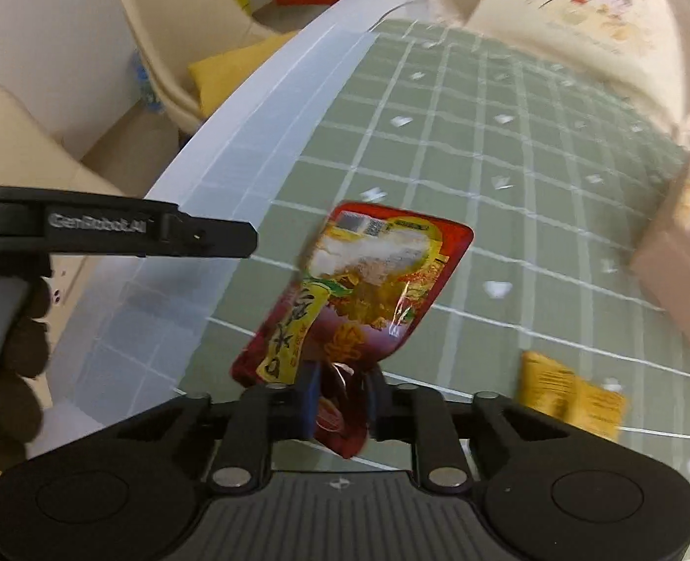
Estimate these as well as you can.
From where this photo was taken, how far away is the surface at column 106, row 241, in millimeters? Depth: 111 millimeters.
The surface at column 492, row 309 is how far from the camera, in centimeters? Looks like 22.1 centimeters.
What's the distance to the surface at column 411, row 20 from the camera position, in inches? Around 18.2 inches.
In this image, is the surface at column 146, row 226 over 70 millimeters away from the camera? yes
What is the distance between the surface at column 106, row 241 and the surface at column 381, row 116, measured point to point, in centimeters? Estimated: 27.9 centimeters.
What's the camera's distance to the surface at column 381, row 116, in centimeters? Around 32.0 centimeters.
